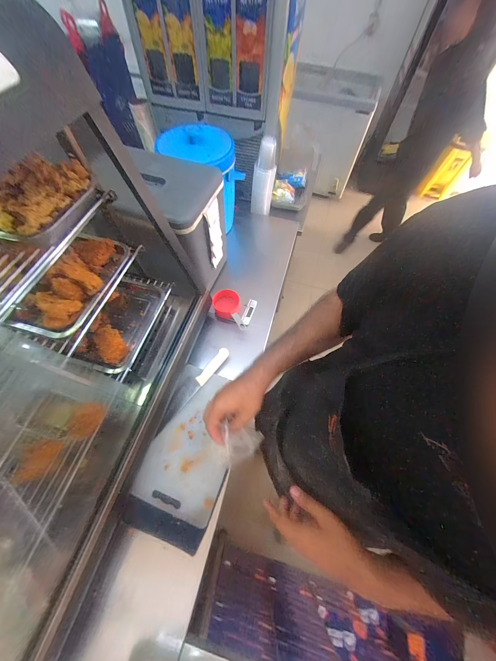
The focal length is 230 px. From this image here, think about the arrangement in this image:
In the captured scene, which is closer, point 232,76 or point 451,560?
point 451,560

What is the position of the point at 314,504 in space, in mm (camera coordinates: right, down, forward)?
(114, 298, 399)

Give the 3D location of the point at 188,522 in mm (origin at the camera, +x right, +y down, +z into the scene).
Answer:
(-144, 461, 561)

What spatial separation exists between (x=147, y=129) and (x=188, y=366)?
1.03m

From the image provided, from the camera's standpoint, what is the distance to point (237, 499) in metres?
1.21

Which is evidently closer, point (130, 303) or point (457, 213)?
point (457, 213)

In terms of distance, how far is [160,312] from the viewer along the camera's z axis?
668mm

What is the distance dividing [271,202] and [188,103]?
0.50 m

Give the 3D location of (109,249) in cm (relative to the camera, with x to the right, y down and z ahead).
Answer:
(-32.0, -18.8, 53.7)

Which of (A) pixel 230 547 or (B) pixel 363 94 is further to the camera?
(B) pixel 363 94

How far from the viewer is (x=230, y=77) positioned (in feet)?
2.74

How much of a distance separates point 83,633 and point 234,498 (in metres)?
0.73

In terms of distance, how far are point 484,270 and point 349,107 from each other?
203.8 cm

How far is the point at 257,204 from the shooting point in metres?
1.06

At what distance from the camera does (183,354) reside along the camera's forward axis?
0.71 meters

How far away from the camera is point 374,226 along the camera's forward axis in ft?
6.80

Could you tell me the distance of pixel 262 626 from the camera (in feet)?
2.10

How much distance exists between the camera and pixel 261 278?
60.33 inches

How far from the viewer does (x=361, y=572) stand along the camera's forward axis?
0.33 meters

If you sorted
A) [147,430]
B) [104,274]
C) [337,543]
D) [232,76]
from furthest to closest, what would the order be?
[232,76] > [147,430] > [104,274] > [337,543]

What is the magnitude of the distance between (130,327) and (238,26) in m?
0.96

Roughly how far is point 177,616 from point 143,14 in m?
1.80

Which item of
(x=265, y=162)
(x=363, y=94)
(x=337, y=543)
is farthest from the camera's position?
(x=363, y=94)
